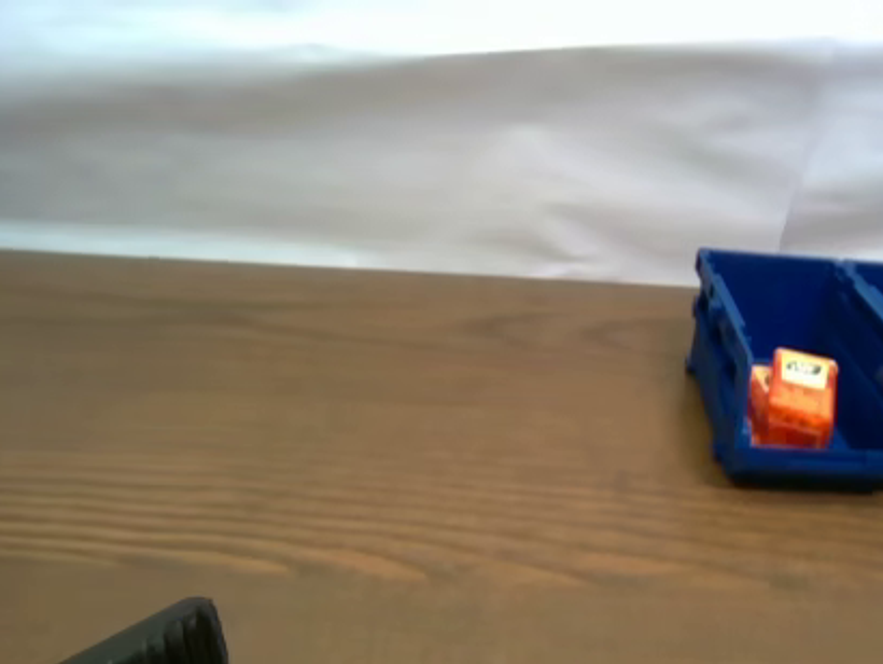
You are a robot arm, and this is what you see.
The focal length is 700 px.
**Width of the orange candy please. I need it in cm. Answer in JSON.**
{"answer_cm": 4.7}

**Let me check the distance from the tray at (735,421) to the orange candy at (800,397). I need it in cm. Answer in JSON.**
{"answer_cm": 4.0}

